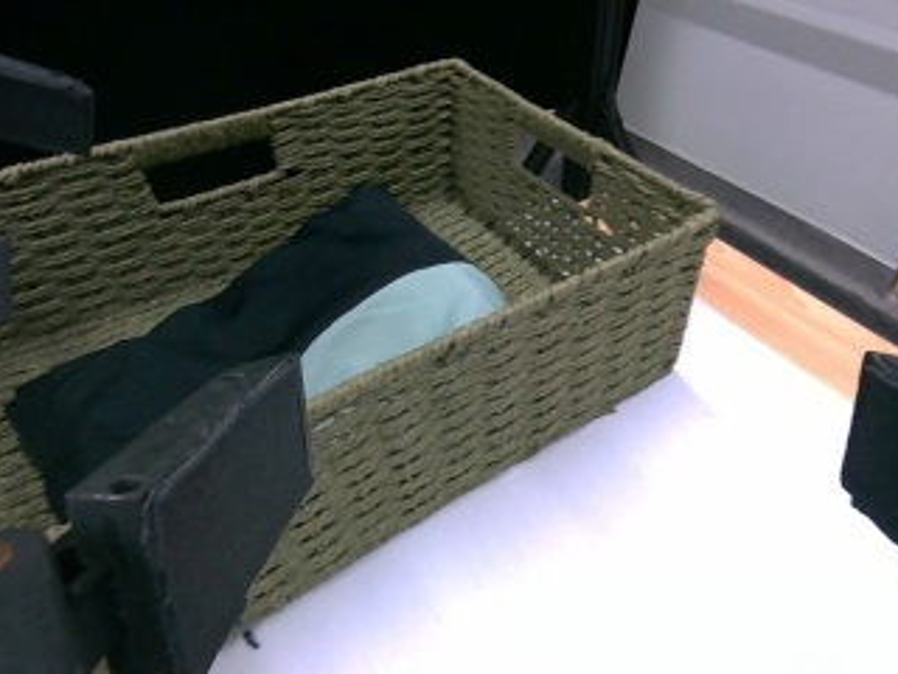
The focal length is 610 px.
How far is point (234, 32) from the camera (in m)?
1.017
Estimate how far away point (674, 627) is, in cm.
27.8
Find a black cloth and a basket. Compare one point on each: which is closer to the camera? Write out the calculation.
Black cloth: at (88, 405), depth ≈ 32.2 cm
Basket: at (430, 422), depth ≈ 26.6 cm
Depths: 26.6 < 32.2
Closer: basket
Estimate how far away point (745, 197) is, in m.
1.569
